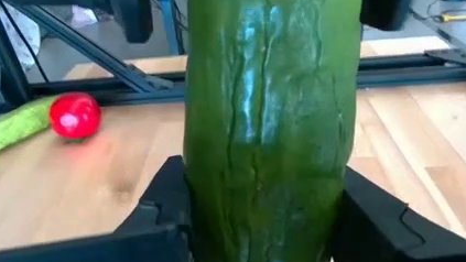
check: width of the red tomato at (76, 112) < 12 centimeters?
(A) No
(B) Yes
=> (B)
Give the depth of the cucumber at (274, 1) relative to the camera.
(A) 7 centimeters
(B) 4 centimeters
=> (A)
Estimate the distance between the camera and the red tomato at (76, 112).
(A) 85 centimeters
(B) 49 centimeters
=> (B)
